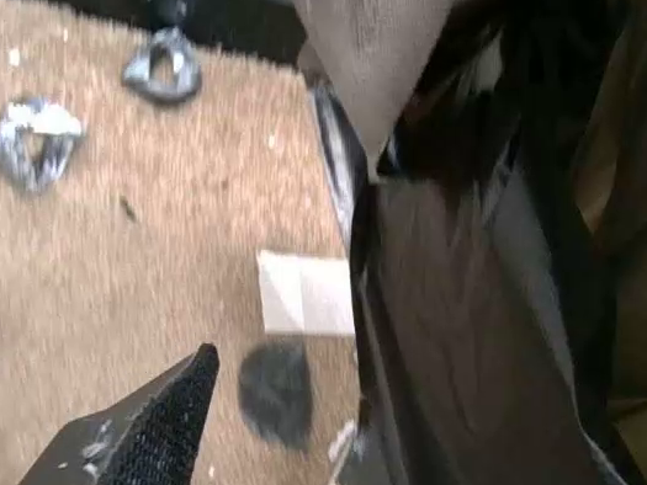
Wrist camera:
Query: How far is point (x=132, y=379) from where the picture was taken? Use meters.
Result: about 0.378 m
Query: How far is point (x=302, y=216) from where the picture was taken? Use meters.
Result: about 0.488 m
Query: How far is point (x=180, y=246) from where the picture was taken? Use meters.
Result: about 0.437 m
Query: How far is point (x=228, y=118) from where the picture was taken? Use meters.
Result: about 0.510 m
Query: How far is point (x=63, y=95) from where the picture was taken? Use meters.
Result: about 0.466 m
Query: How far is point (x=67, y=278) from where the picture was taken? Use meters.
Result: about 0.398 m
